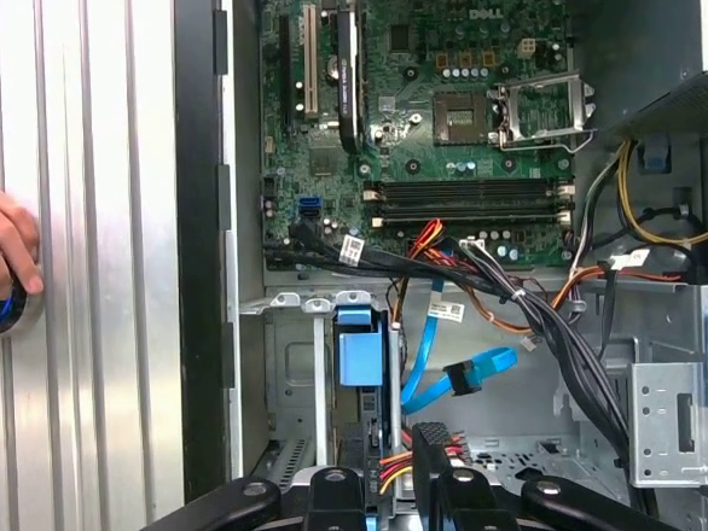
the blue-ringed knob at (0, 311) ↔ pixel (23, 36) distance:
237mm
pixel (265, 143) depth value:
384mm
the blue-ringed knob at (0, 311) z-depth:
382mm
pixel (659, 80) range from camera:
268mm
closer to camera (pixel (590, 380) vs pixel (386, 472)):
Pixel (386, 472)
